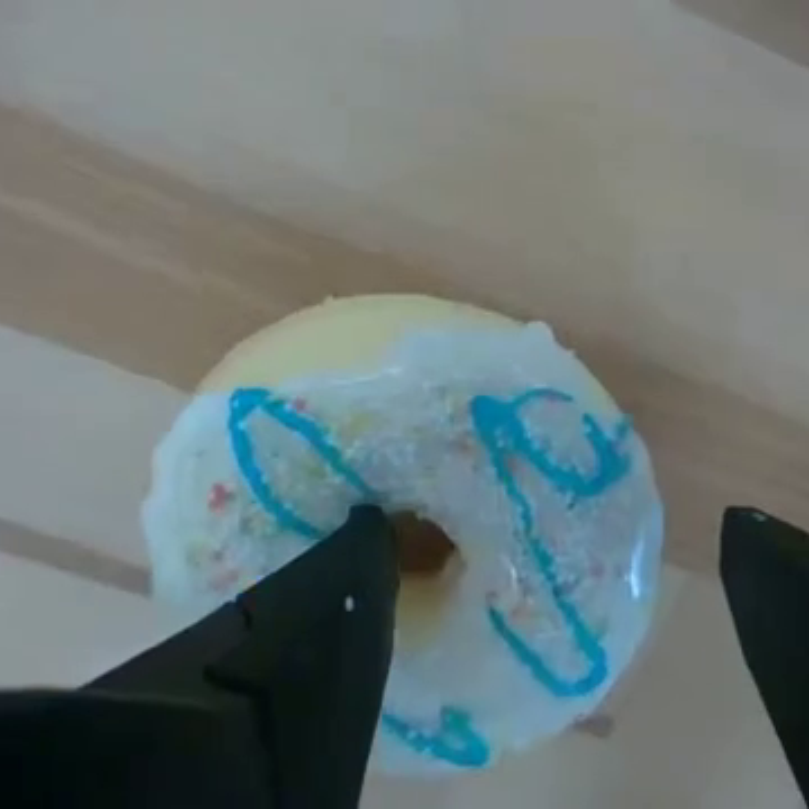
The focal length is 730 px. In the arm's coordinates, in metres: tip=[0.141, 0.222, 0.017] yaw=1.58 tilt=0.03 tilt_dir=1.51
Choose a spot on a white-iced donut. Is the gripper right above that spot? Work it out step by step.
White-iced donut: pixel (412, 529)
Where the gripper would land: (562, 534)
Offset right in the image: about -0.023 m
Offset up in the image: about 0.000 m
Image right, in the arm's axes = (cos(yaw), sin(yaw)) = (cos(1.58), sin(1.58)) = (-0.009, 1.000)
Image up, in the arm's axes = (-sin(yaw), cos(yaw)) = (-1.000, -0.009)
Move = offset right * image right + offset up * image up = -0.023 * (-0.009, 1.000) + 0.000 * (-1.000, -0.009) = (0.000, -0.023) m
Target = tip + move = (0.141, 0.222) + (0.000, -0.023) = (0.141, 0.199) m
Distance to move = sqrt(0.000^2 + (-0.023)^2) = 0.023 m
Lined up (within 0.02 m)? 0.023 >= 0.02, so no
